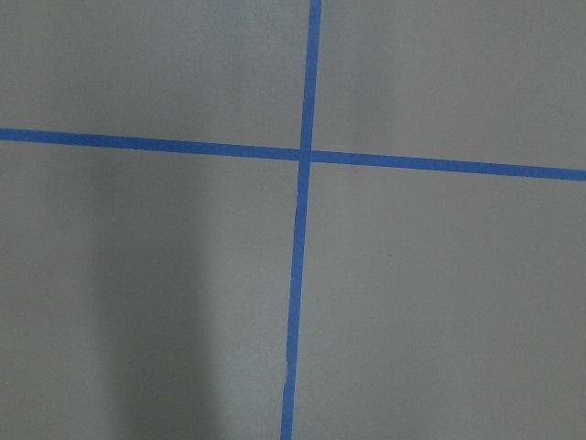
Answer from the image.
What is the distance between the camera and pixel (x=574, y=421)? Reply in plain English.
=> The depth is 404 millimetres.
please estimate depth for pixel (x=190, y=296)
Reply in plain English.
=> I'd say 370 millimetres.
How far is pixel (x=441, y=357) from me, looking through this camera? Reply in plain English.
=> It's about 391 millimetres away.
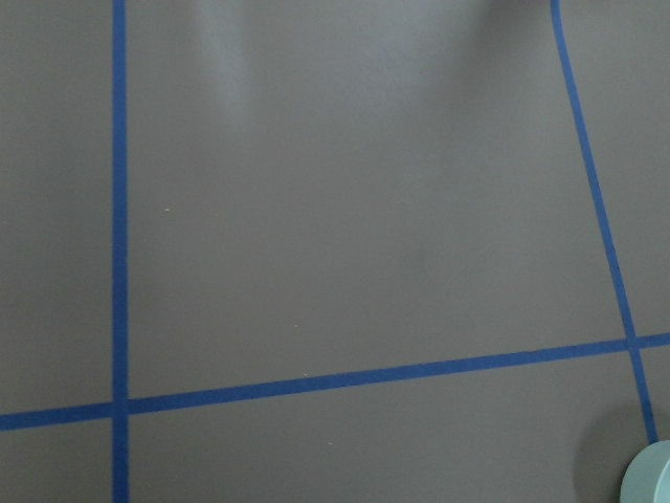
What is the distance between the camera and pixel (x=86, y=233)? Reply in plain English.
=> The depth is 345 millimetres.
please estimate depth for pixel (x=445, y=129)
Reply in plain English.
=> I'd say 418 millimetres.
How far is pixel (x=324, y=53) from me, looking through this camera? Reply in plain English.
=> It's about 411 millimetres away.
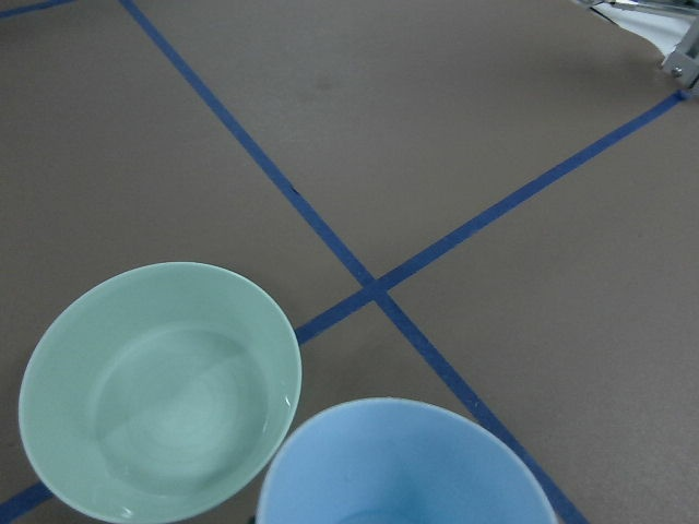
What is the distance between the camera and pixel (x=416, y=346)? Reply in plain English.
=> The depth is 295 millimetres.
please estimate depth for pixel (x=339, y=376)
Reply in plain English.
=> I'd say 280 millimetres.
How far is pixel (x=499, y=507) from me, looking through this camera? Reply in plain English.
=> It's about 163 millimetres away.
